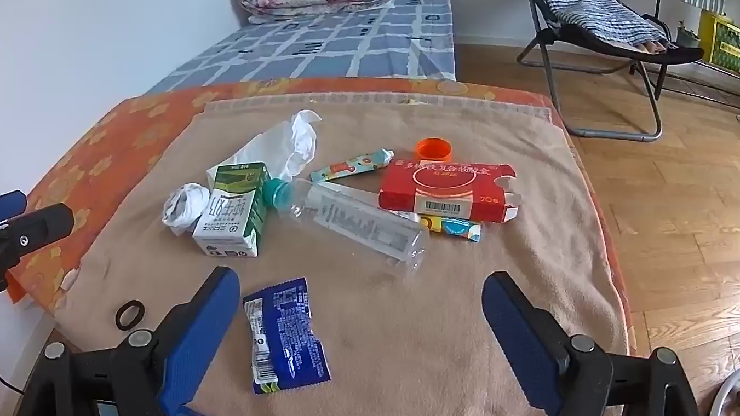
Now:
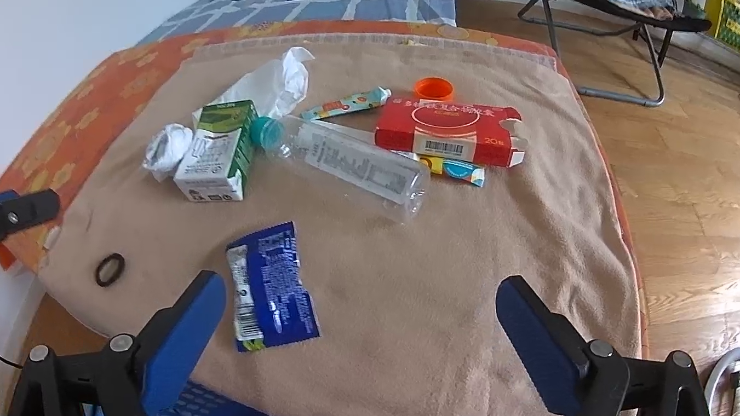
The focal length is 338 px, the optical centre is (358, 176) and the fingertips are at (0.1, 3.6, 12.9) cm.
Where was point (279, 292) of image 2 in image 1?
[293, 341]
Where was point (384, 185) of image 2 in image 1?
[387, 244]
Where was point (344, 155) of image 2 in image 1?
[351, 216]
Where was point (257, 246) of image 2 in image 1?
[272, 300]
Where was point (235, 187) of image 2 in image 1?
[250, 245]
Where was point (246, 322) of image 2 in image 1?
[263, 367]
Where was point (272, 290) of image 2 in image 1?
[287, 339]
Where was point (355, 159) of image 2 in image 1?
[361, 219]
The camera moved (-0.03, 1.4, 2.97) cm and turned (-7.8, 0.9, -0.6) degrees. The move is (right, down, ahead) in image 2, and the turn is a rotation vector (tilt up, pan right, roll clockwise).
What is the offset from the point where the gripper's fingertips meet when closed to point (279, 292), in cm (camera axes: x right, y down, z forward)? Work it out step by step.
Match in image 1: (293, 341)
Lens distortion: too large to triangulate
Depth ≈ 23.9 cm
Right of the camera ≈ -5.9 cm
Down from the camera ≈ 8.8 cm
From the fingertips = (right, down, depth) - fingertips = (-5.9, 8.8, 23.9) - (0.1, 3.6, 12.9) = (-6.0, 5.2, 11.0) cm
If I closed now, would that point be between the fingertips? no
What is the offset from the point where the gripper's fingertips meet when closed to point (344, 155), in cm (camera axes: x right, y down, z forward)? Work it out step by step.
Match in image 1: (351, 216)
Lens distortion: small
Without the rotation = (351, 216) rotated by (7.8, -0.9, 0.6) degrees = (346, 170)
Shift in y = 170 - 155 = 15 px
Pixels from centre = 170 - 176 = -6 px
Depth = (focal length · move down - pixels from centre · move ahead) / shift = (338 · 1.4 - (-6) · 2.97) / 15 = (473.2 - (-17.82)) / 15 = 491.02 / 15 = 32.7 cm
Right of the camera = (x - centre x) · depth / focal length = (344 - 358) · 32.7 / 338 = -1.4 cm
Down from the camera = (y - centre y) · depth / focal length = (155 - 176) · 32.7 / 338 = -2.0 cm
From the fingertips = (right, down, depth) - fingertips = (-1.4, -2.0, 32.7) - (0.1, 3.6, 12.9) = (-1.5, -5.6, 19.8) cm
If I closed now, would that point be between the fingertips? no
